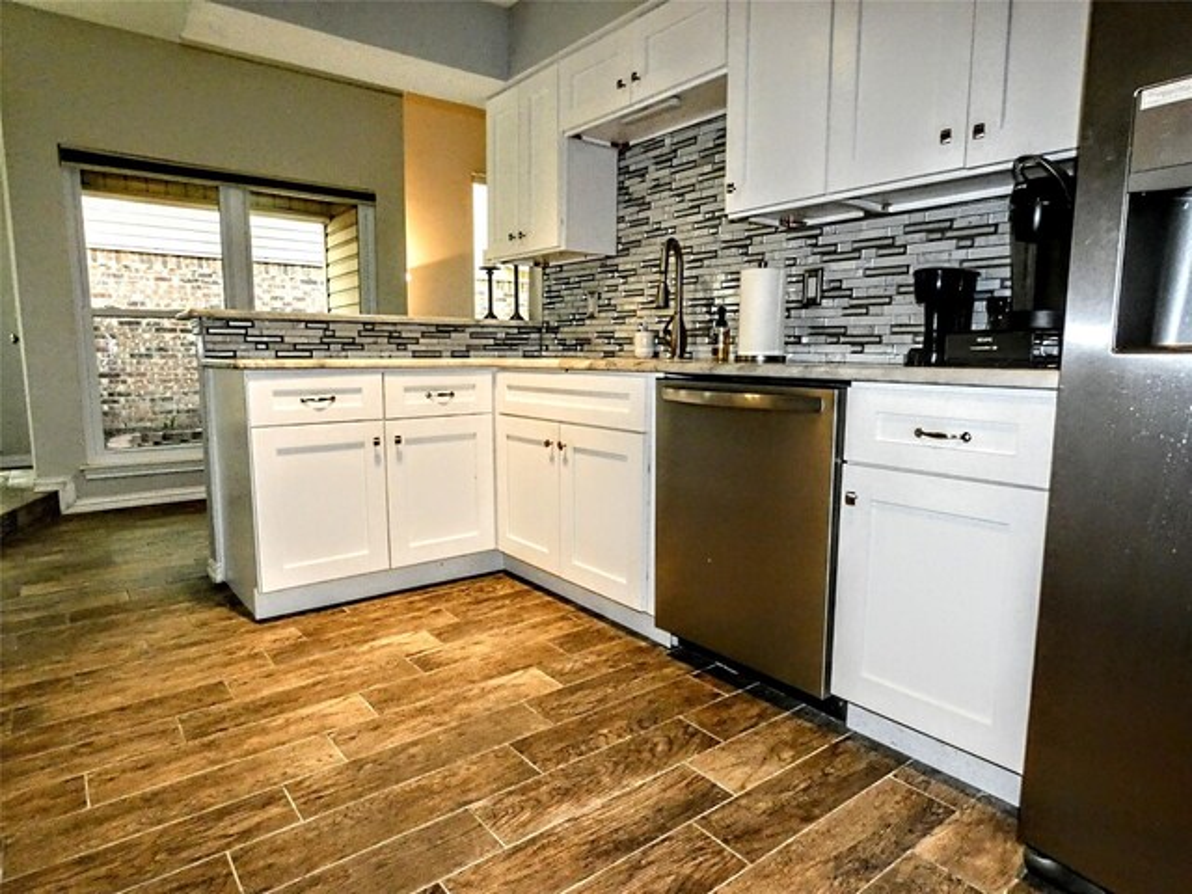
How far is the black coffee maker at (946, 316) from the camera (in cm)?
181.0
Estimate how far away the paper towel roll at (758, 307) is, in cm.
221.6
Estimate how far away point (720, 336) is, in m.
2.482
